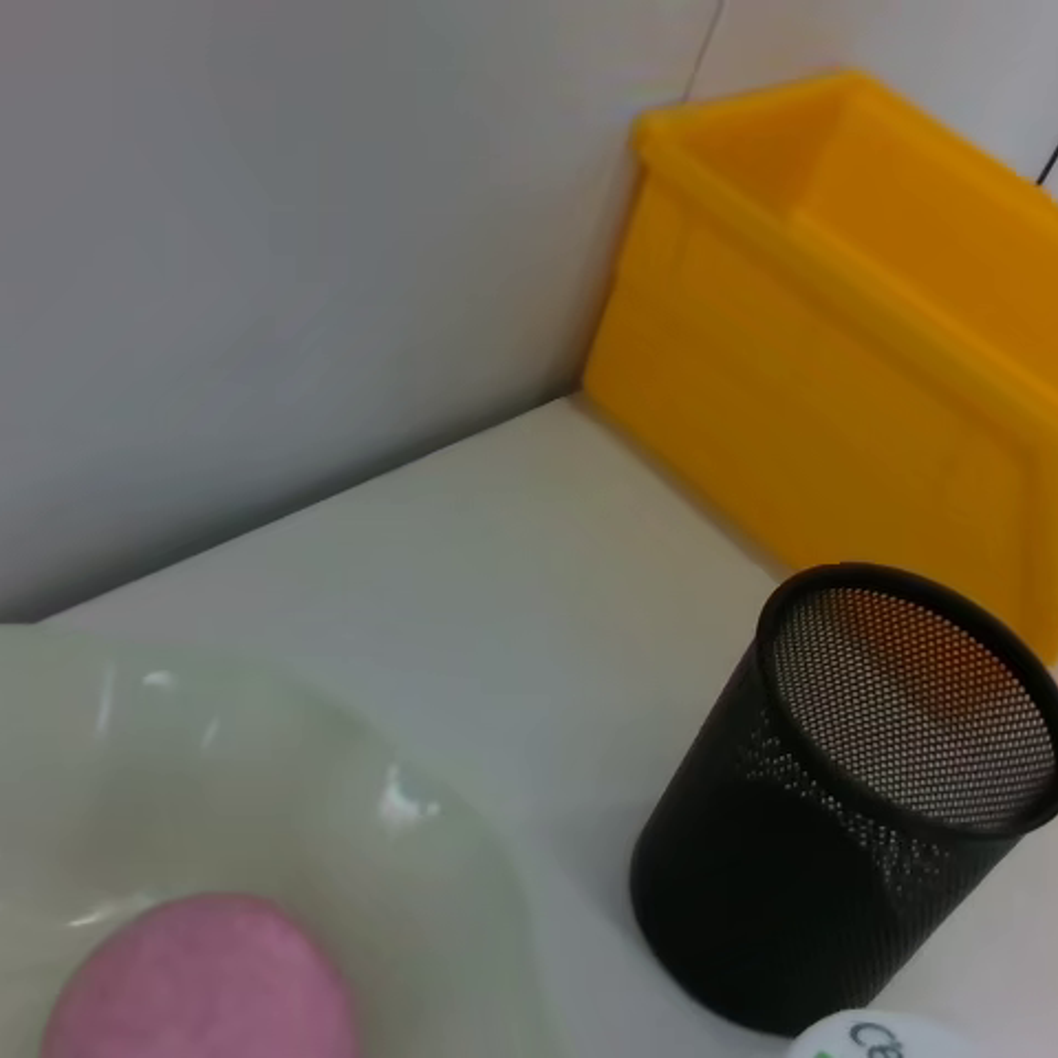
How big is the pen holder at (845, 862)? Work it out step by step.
True size ≈ 12.9 cm
Edge pixels: (660, 958), (997, 621)
Apparent size = sqrt((997 - 660)^2 + (958 - 621)^2) = 477 px
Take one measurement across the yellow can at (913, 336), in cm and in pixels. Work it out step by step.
True size ≈ 17.8 cm
Edge pixels: (768, 561), (1017, 177)
Apparent size = sqrt((1017 - 768)^2 + (561 - 177)^2) = 458 px
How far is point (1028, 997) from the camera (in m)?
0.399
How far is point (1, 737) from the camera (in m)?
0.323
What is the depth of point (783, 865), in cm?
32.7
